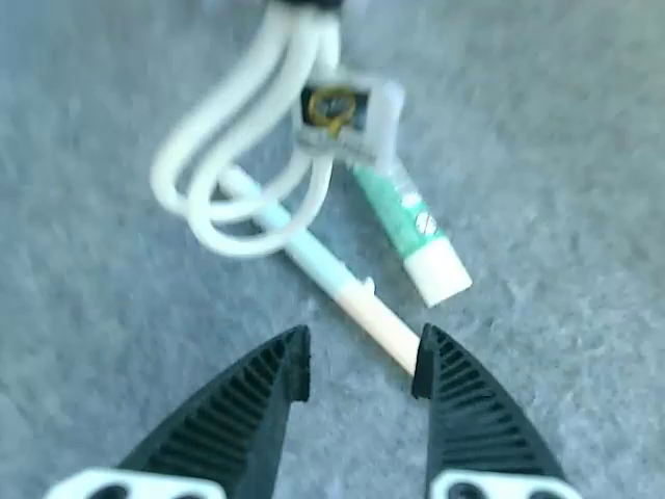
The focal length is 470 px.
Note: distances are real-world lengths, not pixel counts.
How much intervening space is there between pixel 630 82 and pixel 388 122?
203mm

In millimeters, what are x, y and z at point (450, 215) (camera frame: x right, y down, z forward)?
(48, -16, 214)

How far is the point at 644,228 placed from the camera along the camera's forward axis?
0.22m

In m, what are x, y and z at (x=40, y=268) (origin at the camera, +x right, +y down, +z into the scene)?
(-0.123, 0.008, 0.189)

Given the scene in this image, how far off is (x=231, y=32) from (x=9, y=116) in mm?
108

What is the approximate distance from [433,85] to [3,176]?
20.0 cm

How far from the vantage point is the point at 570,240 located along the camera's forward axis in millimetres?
216

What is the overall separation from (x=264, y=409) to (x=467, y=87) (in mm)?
197

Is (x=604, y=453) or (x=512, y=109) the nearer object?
(x=604, y=453)

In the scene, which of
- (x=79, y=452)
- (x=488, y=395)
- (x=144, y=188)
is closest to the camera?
(x=488, y=395)

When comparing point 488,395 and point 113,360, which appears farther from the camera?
point 113,360

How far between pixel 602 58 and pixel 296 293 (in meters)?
0.21

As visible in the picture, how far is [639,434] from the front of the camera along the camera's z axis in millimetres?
192

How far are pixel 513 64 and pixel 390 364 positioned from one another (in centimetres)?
16.8

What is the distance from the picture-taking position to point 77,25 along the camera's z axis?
0.23 metres

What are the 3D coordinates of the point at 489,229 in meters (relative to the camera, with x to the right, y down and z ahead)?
(0.066, -0.009, 0.214)

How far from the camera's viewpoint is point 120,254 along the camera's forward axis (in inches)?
7.66

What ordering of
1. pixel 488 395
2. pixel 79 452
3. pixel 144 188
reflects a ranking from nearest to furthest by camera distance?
pixel 488 395 → pixel 79 452 → pixel 144 188

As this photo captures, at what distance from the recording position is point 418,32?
0.25 metres

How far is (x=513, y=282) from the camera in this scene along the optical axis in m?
0.21

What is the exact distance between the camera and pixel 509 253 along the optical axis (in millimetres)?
211

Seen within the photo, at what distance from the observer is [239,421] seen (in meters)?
0.09
